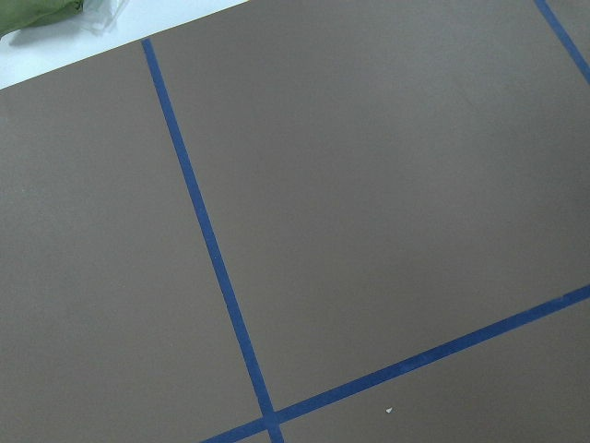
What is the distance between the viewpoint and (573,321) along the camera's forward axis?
35.9cm

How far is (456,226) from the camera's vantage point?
0.39 metres

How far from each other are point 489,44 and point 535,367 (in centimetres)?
31.1

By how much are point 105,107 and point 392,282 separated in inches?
13.01

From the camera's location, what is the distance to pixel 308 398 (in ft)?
1.16

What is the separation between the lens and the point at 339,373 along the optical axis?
35.7 centimetres

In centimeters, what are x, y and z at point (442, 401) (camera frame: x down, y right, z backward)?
(14.3, 11.9, -34.6)

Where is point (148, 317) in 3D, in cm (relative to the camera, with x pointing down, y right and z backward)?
(8.2, -12.9, -37.8)

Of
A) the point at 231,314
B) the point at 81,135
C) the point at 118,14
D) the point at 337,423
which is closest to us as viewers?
the point at 337,423

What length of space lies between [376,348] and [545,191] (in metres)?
0.21

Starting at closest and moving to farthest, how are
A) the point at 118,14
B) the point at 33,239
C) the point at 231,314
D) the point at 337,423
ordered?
1. the point at 337,423
2. the point at 231,314
3. the point at 33,239
4. the point at 118,14

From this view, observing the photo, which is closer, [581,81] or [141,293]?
[141,293]

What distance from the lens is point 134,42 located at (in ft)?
1.49

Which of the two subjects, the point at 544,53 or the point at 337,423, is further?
the point at 544,53

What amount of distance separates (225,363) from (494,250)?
0.832ft

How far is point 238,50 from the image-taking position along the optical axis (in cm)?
44.6

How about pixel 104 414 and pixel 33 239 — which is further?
pixel 33 239

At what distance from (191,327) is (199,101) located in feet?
0.73

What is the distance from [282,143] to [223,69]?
104mm

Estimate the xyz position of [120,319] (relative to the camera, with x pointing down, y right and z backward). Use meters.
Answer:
(0.084, -0.154, -0.378)

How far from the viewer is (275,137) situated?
418mm

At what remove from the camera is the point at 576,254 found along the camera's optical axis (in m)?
0.37

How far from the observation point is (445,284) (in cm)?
37.2
